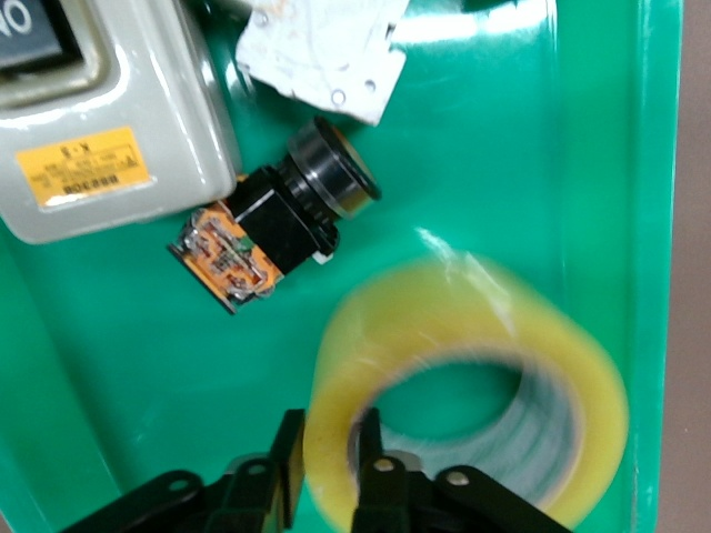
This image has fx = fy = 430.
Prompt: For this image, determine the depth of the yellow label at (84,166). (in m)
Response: Approximately 0.108 m.

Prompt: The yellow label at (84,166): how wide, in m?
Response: Approximately 0.014 m.

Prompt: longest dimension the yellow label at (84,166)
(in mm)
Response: Approximately 29 mm.

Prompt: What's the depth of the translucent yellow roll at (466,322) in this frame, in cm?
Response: Approximately 12.8 cm.

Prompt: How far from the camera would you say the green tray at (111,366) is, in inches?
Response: Approximately 7.1 in.

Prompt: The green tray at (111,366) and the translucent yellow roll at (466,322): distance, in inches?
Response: Approximately 5.8 in.

